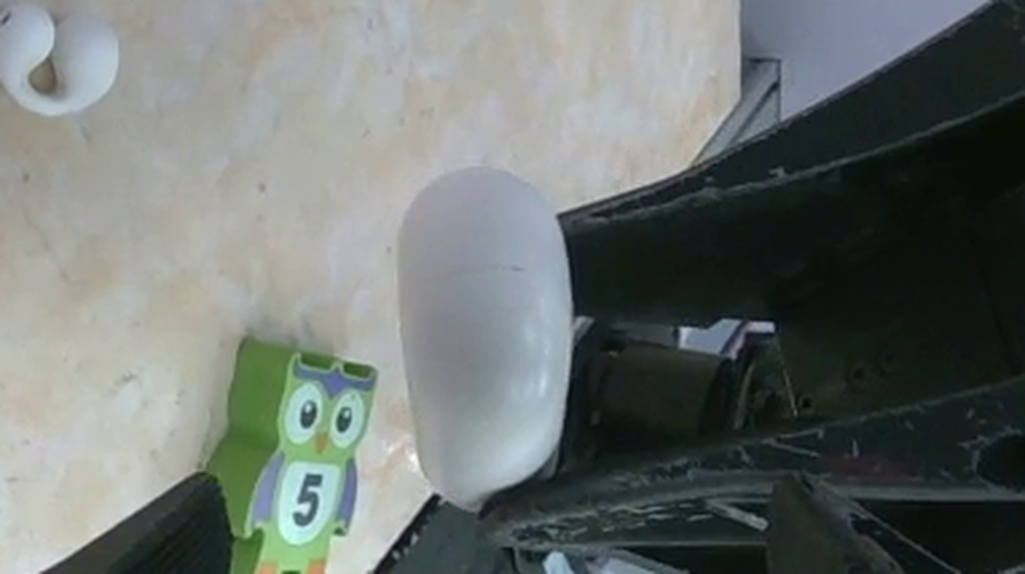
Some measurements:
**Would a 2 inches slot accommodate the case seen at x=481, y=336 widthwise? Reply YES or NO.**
YES

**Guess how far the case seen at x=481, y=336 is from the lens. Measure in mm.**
160 millimeters

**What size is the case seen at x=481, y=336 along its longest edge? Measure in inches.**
1.9 inches

